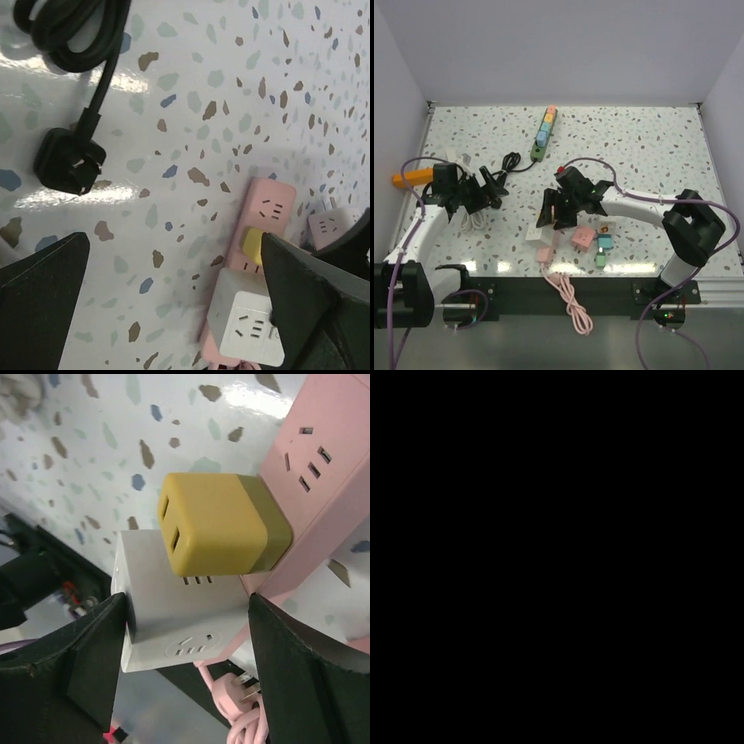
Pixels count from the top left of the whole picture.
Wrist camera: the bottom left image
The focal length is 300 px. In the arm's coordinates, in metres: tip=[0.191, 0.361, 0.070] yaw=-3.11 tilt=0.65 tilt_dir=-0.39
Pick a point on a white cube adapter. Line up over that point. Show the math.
White cube adapter: at (178, 621)
Where the gripper would land: (189, 600)
Gap right in the image: about 0.006 m (measured parallel to the ground, though from here the point appears left of the landing spot)
Gap up in the image: about 0.004 m
Image right, in the arm's axes = (cos(yaw), sin(yaw)) = (cos(-3.11), sin(-3.11)) = (-1.000, -0.032)
Image up, in the arm's axes = (-sin(yaw), cos(yaw)) = (0.032, -1.000)
Move = gap right * image right + gap up * image up = 0.006 * (-1.000, -0.032) + 0.004 * (0.032, -1.000) = (-0.006, -0.004) m
Target = tip + move = (0.191, 0.361) + (-0.006, -0.004) = (0.185, 0.357) m
Distance to move = sqrt((-0.006)^2 + (-0.004)^2) = 0.007 m
Lined up before the move (within 0.02 m)? 0.007 < 0.02, so yes
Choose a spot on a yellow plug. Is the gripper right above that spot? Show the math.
Yellow plug: at (216, 524)
Where the gripper would land: (189, 600)
Gap right in the image: about 0.016 m
Gap up in the image: about 0.049 m
Image right, in the arm's axes = (cos(yaw), sin(yaw)) = (cos(-3.11), sin(-3.11)) = (-1.000, -0.032)
Image up, in the arm's axes = (-sin(yaw), cos(yaw)) = (0.032, -1.000)
Move = gap right * image right + gap up * image up = 0.016 * (-1.000, -0.032) + 0.049 * (0.032, -1.000) = (-0.014, -0.050) m
Target = tip + move = (0.191, 0.361) + (-0.014, -0.050) = (0.177, 0.311) m
Distance to move = sqrt((-0.014)^2 + (-0.050)^2) = 0.052 m
Lined up (within 0.02 m)? 0.052 >= 0.02, so no
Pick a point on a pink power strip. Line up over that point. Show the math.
Pink power strip: at (340, 474)
Where the gripper would land: (189, 600)
Gap right in the image: about 0.049 m
Gap up in the image: about 0.067 m
Image right, in the arm's axes = (cos(yaw), sin(yaw)) = (cos(-3.11), sin(-3.11)) = (-1.000, -0.032)
Image up, in the arm's axes = (-sin(yaw), cos(yaw)) = (0.032, -1.000)
Move = gap right * image right + gap up * image up = 0.049 * (-1.000, -0.032) + 0.067 * (0.032, -1.000) = (-0.047, -0.069) m
Target = tip + move = (0.191, 0.361) + (-0.047, -0.069) = (0.144, 0.292) m
Distance to move = sqrt((-0.047)^2 + (-0.069)^2) = 0.083 m
Lined up before the move (within 0.02 m)? 0.083 >= 0.02, so no
